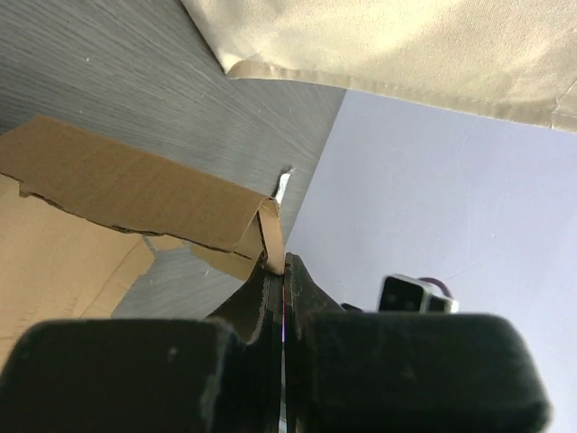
claw tip to the box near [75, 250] distance - 5 inches.
